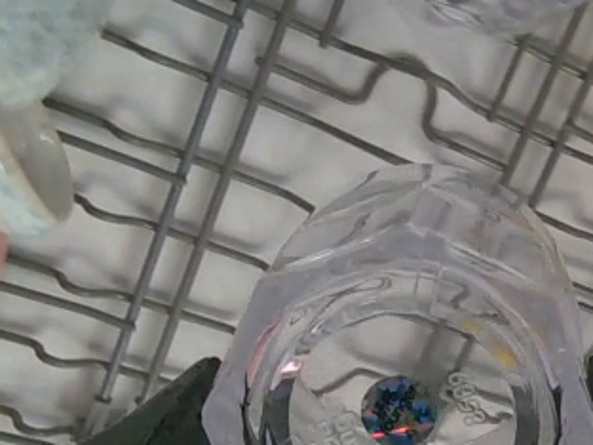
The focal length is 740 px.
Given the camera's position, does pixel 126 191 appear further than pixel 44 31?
Yes

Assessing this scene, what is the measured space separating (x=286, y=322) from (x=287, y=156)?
6.72 inches

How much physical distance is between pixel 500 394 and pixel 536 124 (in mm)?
193

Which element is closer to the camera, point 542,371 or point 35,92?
point 542,371

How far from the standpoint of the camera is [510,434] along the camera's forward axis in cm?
12.0

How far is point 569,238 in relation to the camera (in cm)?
30.2

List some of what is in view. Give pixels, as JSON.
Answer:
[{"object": "clear glass tumbler", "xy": [405, 383]}]

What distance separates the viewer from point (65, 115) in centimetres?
27.8

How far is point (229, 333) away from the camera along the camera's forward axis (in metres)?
0.299

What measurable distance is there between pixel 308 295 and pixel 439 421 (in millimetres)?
34

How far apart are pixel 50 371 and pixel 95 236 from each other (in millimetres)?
56

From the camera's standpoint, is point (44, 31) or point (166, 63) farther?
point (166, 63)

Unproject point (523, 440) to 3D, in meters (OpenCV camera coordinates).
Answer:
(0.038, 0.037, 0.119)

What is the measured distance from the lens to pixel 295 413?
0.410ft

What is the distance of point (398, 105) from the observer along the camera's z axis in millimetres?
285

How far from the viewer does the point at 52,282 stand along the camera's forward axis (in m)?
0.289

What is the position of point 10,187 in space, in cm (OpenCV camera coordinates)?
(-7.4, -0.9, 20.9)

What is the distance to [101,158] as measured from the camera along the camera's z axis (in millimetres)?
281
